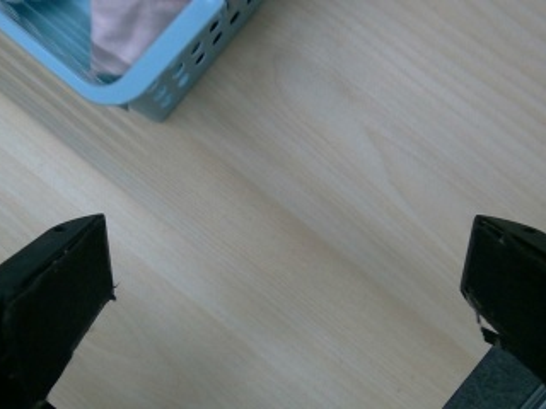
**Is the basket at (174,80) or the surface at (434,144) the nearer one?**
the basket at (174,80)

**Distance of the surface at (468,140) from the lens?**
0.233 m

**Estimate the camera's range to the surface at (430,198).**
0.233 m

**What's the depth of the surface at (282,46) in this frame?**
0.229 m

**Distance from camera to the surface at (424,120): does it exceed 0.41 m? True or false?**
false

**What's the distance between the basket at (174,80) and the surface at (282,46)?**
0.075 m

